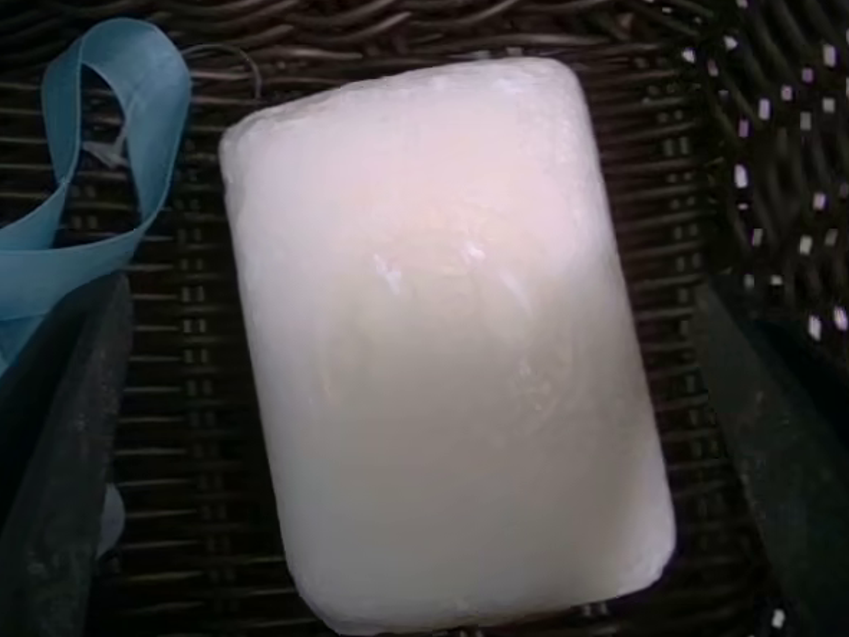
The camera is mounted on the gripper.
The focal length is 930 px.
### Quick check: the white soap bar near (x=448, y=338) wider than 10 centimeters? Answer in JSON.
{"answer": false}

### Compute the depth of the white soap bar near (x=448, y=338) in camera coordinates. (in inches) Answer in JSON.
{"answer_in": 5.5}

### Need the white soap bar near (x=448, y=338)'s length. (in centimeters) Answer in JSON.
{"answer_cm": 8.6}

